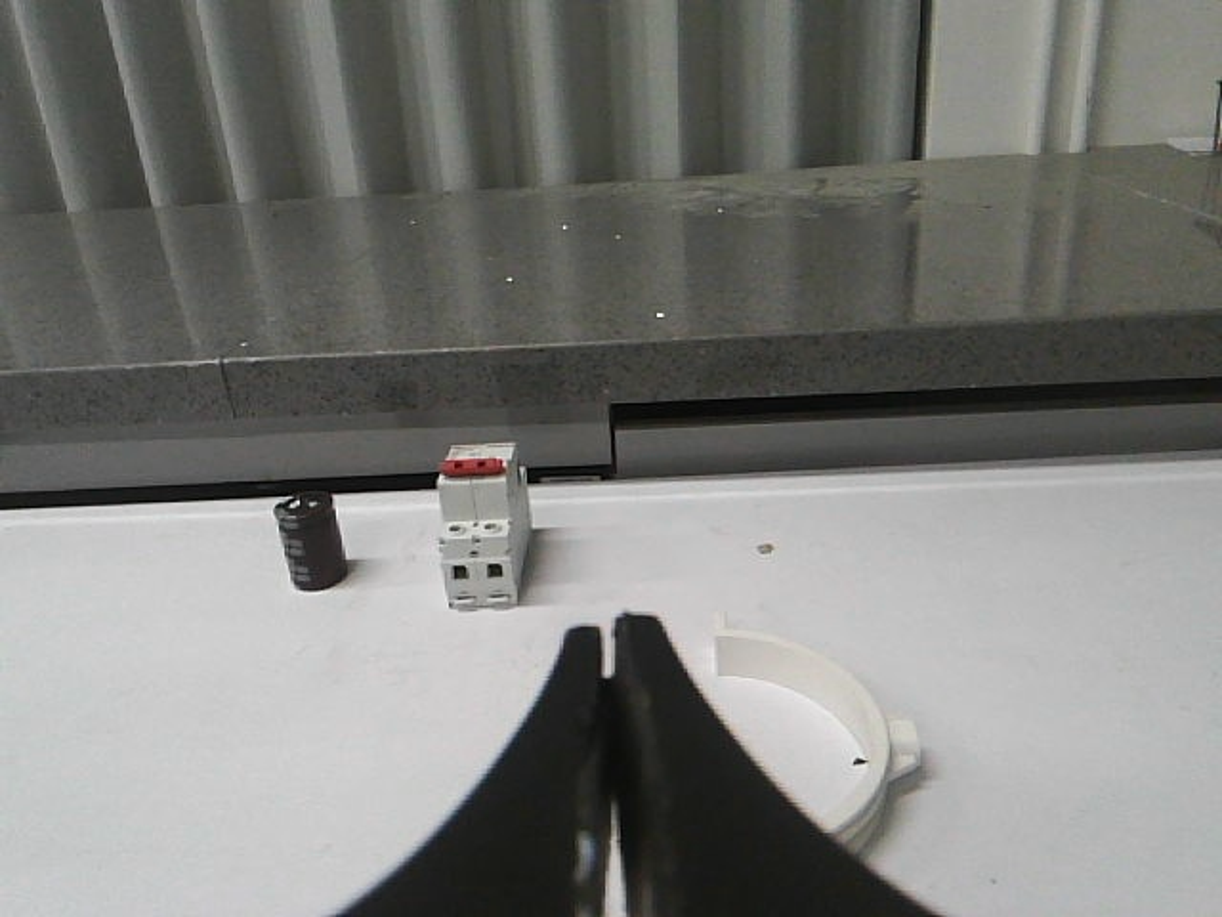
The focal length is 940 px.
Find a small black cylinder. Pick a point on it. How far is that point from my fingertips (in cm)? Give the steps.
Where the fingertips would meet: at (629, 694), depth: about 11.7 cm
Small black cylinder: at (308, 524), depth: about 48.8 cm
Ahead = object depth - fingertip depth = 48.8 - 11.7 = 37.1 cm
Right of the fingertips: about -15.6 cm
Down from the fingertips: about 1.4 cm
Distance = sqrt(ahead^2 + right^2 + down^2) = sqrt(37.1^2 + (-15.6)^2 + 1.4^2) = 40.3 cm
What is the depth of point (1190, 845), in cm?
31.9
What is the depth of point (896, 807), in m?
0.345
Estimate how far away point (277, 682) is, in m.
0.435
